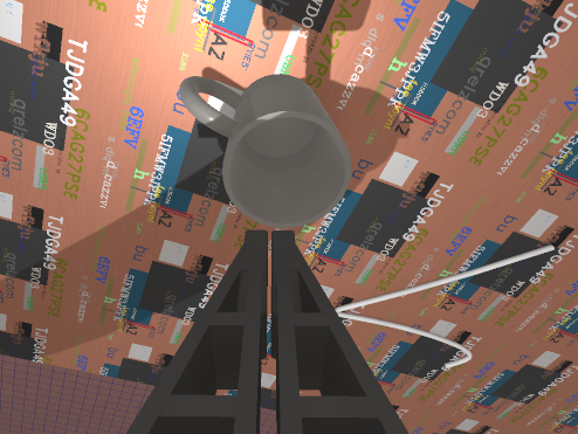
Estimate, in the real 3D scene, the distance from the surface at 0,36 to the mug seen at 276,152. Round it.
Approximately 21 centimetres.

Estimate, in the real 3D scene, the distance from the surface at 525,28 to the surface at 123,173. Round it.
Approximately 32 centimetres.

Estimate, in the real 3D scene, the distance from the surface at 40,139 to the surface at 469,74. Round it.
Approximately 33 centimetres.

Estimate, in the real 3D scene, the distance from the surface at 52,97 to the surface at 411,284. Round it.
Approximately 36 centimetres.

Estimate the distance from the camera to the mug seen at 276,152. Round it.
Approximately 27 centimetres.

